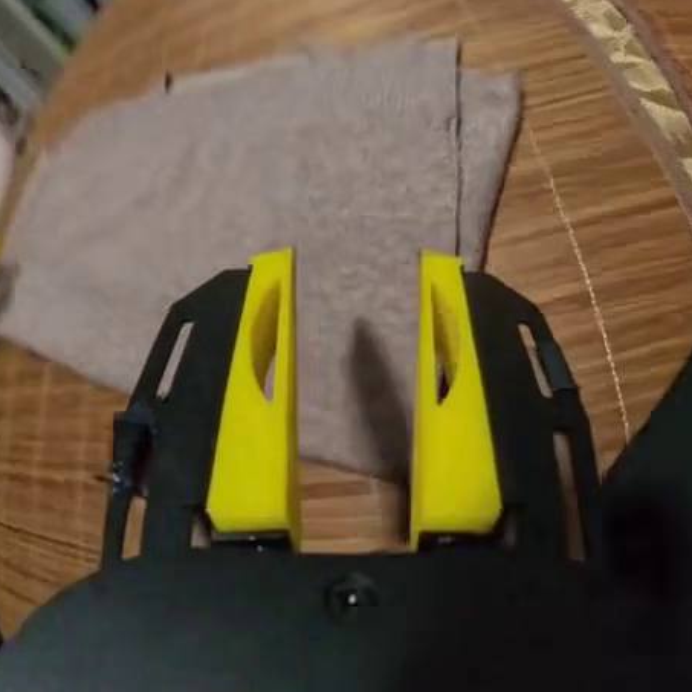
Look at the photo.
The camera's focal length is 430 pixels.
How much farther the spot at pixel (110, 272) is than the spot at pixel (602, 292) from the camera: 0.177 m.
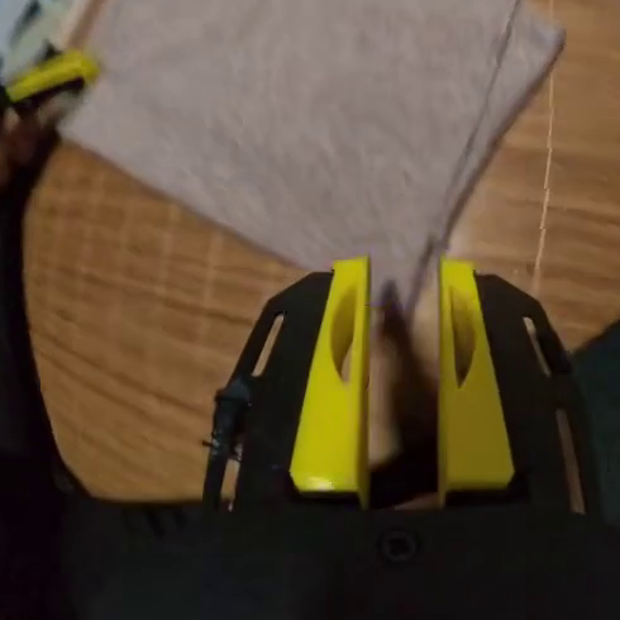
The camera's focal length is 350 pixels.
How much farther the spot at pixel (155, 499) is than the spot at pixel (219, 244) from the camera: 0.068 m.
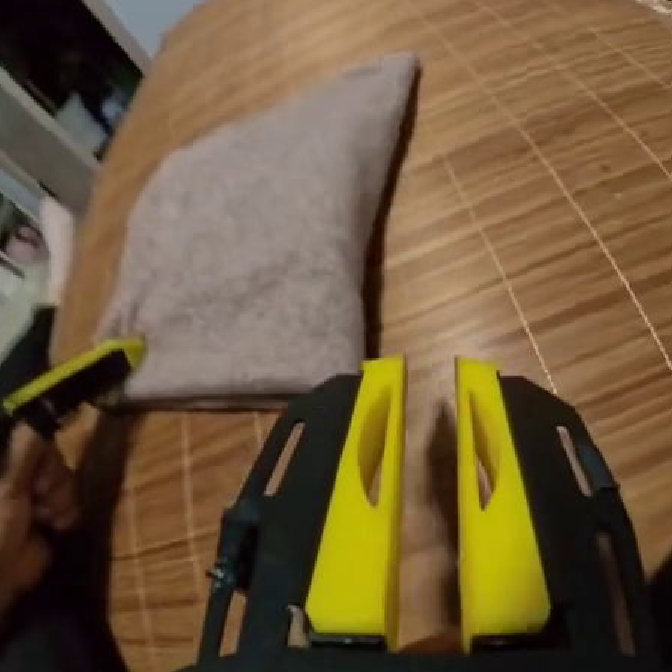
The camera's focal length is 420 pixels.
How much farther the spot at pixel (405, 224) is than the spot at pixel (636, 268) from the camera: 0.129 m.
